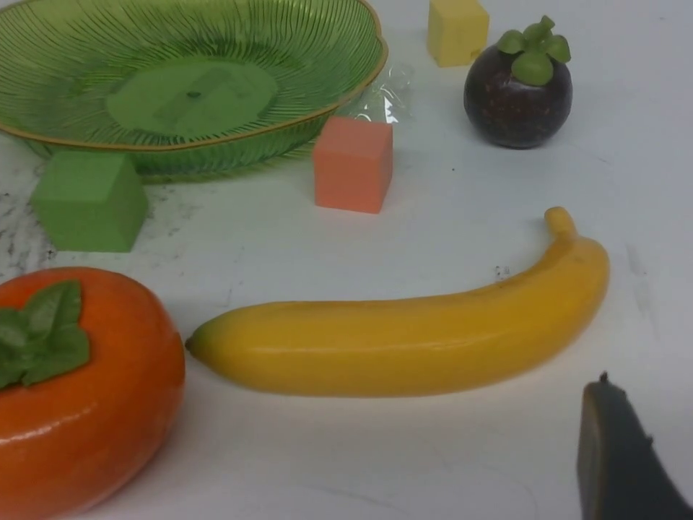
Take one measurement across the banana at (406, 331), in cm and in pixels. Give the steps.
Actual span ≈ 16.8 cm
Edge pixels: (241, 385), (609, 267)
Apparent span = √((609 - 241)² + (385 - 267)²) = 386 px
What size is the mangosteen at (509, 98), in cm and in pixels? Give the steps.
Actual span ≈ 6.8 cm
Edge pixels: (473, 126), (570, 53)
Apparent span = √((570 - 473)² + (126 - 53)²) = 121 px
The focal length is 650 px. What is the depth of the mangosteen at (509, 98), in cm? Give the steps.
Distance = focal length · actual span / apparent span = 650 · 6.8 / 121 = 36.5 cm
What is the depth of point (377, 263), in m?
0.329
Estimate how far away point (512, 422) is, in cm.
26.5
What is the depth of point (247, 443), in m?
0.254
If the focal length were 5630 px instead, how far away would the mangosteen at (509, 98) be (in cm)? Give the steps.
Distance = focal length · actual span / apparent span = 5630 · 6.8 / 121 = 316.4 cm
